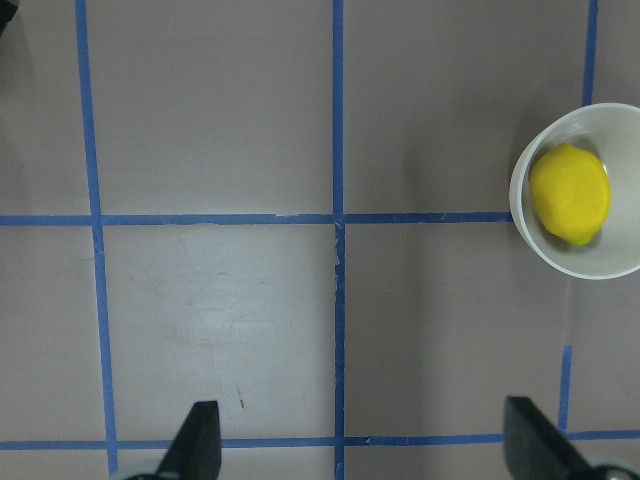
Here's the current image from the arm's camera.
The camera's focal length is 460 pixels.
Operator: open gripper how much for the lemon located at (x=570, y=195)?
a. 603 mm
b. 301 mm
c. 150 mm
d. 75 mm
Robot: d
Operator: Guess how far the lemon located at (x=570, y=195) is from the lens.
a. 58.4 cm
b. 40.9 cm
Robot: b
